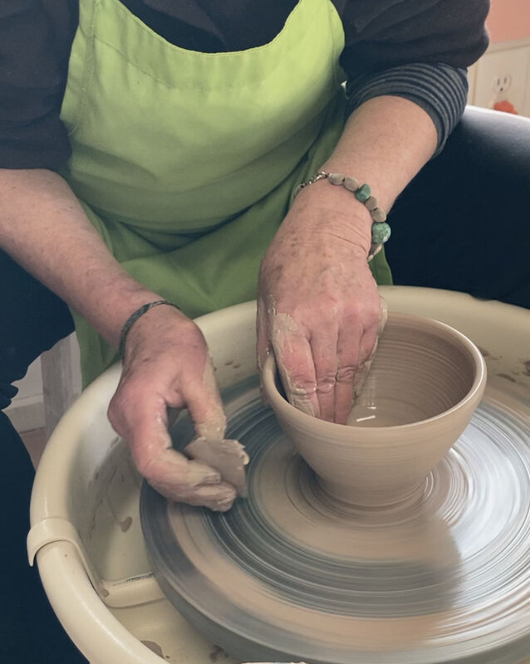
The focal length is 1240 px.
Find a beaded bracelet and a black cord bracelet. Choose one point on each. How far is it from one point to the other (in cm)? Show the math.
Beaded bracelet: at (364, 198), depth ≈ 89.9 cm
Black cord bracelet: at (134, 319), depth ≈ 86.7 cm
Offset in the image plane ≈ 18.6 cm
Depth offset = 89.9 - 86.7 = 3.2 cm
Straight-line distance = √(offset in the image plane² + depth offset²) = √(18.6² + 3.2²) = 18.9 cm
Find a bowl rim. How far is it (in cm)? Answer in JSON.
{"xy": [393, 428], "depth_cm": 75.6}
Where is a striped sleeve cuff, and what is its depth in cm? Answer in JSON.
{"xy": [419, 90], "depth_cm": 96.3}
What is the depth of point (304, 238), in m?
0.87
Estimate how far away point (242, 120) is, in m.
0.92
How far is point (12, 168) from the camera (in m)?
0.94
